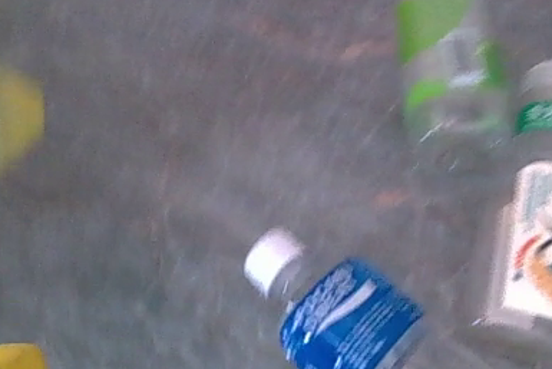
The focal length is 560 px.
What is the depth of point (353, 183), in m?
0.354
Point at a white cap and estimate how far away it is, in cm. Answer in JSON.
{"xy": [277, 247], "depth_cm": 29.6}
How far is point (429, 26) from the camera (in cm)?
32.4
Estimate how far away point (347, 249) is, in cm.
33.7
